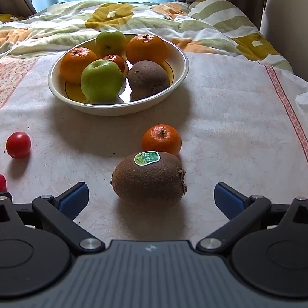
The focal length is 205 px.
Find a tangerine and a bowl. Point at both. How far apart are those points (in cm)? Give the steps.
Tangerine: at (161, 139), depth ~ 19.0 cm
Bowl: at (180, 77), depth ~ 24.6 cm
Gap across the image ~ 8.1 cm
Depth gap = 24.6 - 19.0 = 5.6 cm
Distance = sqrt(gap across the image**2 + depth gap**2) = sqrt(8.1**2 + 5.6**2) = 9.8 cm
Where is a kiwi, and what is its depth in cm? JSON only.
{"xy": [149, 178], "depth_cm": 11.1}
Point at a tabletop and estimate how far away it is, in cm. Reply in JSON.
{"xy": [243, 121], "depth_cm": 24.4}
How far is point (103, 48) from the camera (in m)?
0.289
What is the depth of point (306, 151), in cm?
21.1
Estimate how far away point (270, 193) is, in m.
0.181
